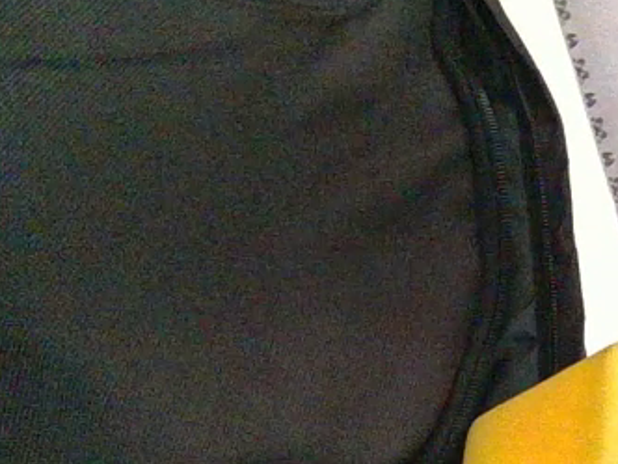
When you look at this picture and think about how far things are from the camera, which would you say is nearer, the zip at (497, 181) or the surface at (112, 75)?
The surface at (112, 75), by the look of it.
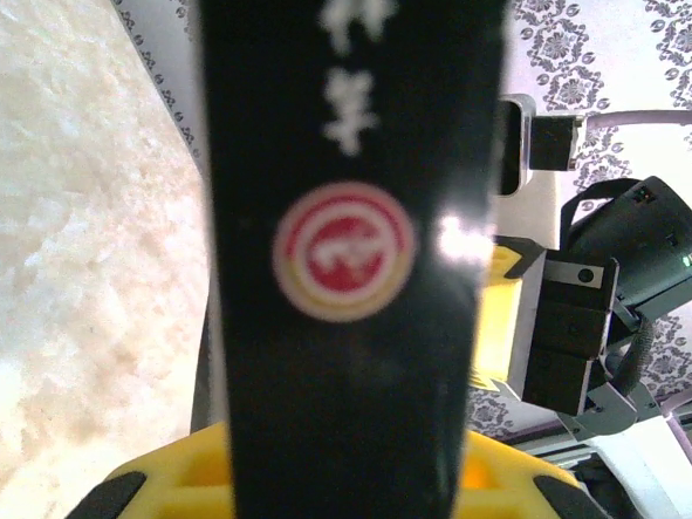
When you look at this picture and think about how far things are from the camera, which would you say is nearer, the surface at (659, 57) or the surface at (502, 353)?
The surface at (502, 353), by the look of it.
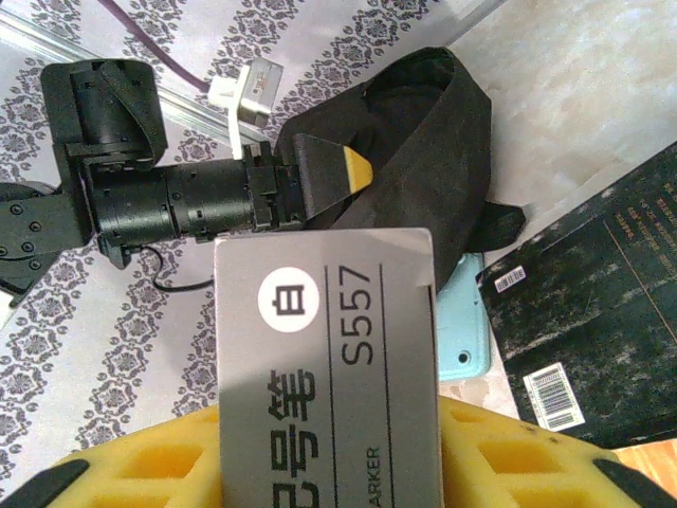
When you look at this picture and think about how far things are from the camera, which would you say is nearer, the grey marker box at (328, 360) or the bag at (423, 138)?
The grey marker box, by the look of it.
